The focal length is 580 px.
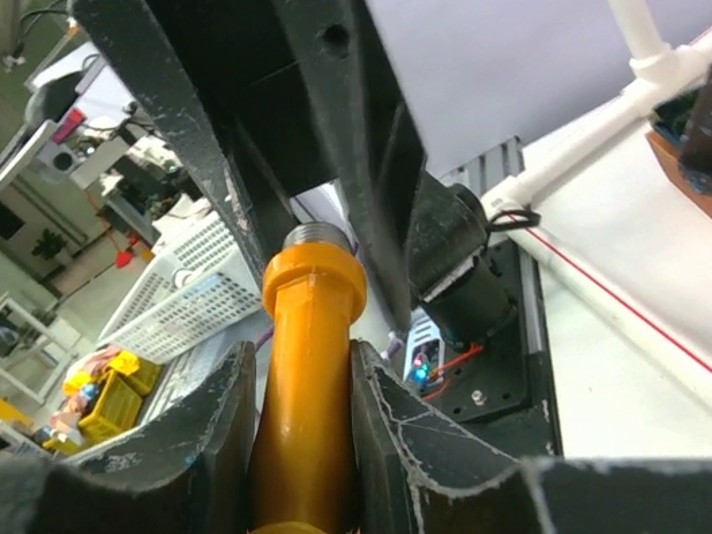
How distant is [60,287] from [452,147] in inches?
229.90

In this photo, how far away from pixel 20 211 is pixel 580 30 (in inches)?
237.22

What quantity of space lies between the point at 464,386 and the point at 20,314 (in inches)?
209.63

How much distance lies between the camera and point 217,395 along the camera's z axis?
102 millimetres

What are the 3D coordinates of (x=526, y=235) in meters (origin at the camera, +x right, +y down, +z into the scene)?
(0.152, -0.028, 0.539)

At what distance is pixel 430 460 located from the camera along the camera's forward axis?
0.247ft

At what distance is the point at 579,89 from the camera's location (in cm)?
68.5

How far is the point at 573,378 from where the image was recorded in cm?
41.3

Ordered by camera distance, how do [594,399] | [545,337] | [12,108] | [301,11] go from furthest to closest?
[12,108] > [545,337] > [594,399] > [301,11]

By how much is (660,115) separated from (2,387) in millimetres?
5076

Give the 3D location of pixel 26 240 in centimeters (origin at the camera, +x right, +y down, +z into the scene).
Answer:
(-328.0, -26.3, 555.0)

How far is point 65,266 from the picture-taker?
18.711 ft

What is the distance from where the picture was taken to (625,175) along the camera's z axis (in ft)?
1.768

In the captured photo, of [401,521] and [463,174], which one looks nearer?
[401,521]

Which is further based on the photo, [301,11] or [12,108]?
[12,108]

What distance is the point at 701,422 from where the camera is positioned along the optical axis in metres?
0.336

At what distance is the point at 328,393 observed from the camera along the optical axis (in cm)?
11.9

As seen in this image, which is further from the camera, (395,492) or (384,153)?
(384,153)

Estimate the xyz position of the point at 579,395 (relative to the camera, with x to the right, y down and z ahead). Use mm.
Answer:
(149, 87, 399)

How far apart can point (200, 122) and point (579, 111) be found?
24.69 inches

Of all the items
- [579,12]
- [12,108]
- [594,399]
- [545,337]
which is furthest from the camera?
[12,108]

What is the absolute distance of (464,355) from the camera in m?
0.479

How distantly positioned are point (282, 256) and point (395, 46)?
592mm
